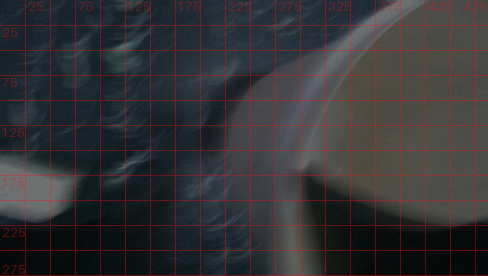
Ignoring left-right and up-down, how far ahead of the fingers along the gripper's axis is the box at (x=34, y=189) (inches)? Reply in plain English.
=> Roughly 2 in ahead of the tips.
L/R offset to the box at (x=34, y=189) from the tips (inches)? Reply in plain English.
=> 9 in to the left, approximately.
